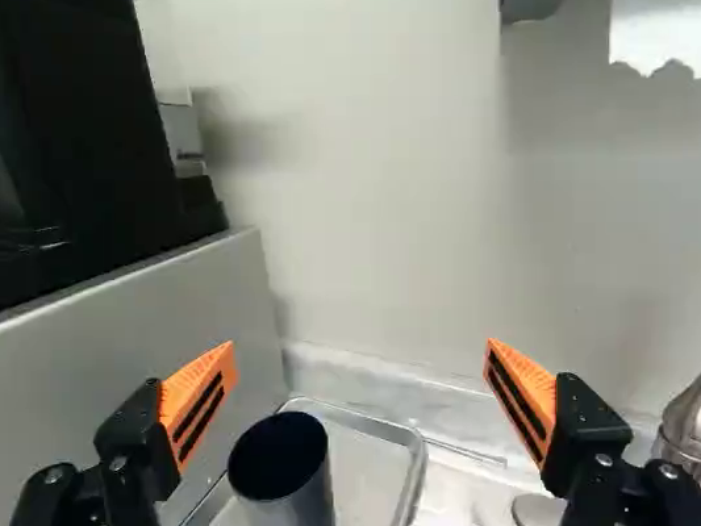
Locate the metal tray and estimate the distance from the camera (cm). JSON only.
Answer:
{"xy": [414, 476], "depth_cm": 39.4}

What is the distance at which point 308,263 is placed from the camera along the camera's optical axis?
0.501 meters

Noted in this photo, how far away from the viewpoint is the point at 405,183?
398 mm

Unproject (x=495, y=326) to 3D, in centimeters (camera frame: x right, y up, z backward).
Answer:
(19.2, -8.5, -41.0)

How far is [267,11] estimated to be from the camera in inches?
15.75

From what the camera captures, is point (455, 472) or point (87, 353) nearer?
point (87, 353)

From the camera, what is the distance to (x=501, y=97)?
12.97 inches

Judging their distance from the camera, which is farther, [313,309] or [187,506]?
[313,309]

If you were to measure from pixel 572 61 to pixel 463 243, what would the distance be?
0.205 meters

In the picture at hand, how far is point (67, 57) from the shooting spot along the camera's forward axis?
25.4cm

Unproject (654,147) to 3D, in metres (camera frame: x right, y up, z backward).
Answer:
(0.288, 0.109, -0.291)

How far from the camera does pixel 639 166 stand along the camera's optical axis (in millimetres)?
300

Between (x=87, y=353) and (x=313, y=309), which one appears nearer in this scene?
(x=87, y=353)

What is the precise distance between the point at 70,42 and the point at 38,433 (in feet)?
0.995

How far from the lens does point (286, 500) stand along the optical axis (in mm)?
237

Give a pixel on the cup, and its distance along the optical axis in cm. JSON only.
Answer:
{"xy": [299, 516], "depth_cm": 24.9}

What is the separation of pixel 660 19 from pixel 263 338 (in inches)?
18.42

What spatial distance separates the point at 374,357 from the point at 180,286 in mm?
308

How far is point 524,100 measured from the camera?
0.322 m
